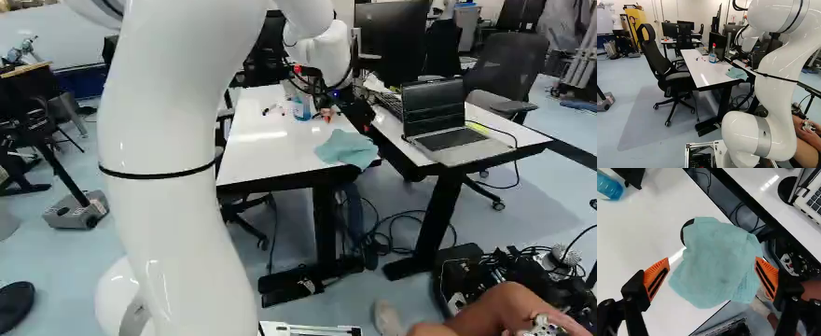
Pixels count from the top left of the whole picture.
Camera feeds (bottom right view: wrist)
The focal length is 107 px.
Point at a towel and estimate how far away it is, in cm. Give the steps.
Location: (719, 259)
Edge pixels: (707, 308), (729, 223)
Size in the image = √((729 - 707)² + (308 - 223)²) = 88 px
Actual size ≈ 20.8 cm
Depth = focal length × actual size / size in the image = 107 × 20.8 / 88 = 25.3 cm
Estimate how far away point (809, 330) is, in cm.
9.2
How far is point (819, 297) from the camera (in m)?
0.577
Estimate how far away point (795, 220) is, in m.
0.280
